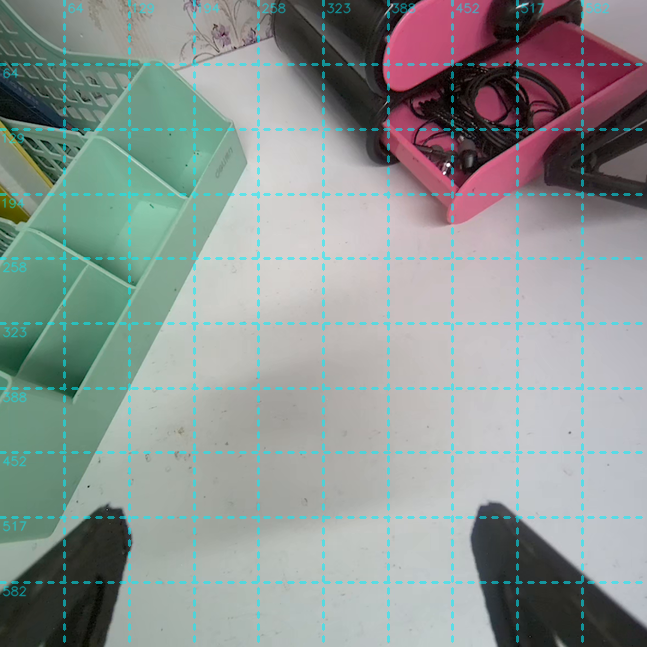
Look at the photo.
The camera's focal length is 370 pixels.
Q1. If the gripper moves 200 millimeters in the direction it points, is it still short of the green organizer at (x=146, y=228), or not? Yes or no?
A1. Yes

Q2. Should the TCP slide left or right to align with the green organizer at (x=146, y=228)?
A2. Left

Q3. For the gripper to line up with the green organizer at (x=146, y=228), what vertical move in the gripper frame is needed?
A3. Up: 8 millimeters

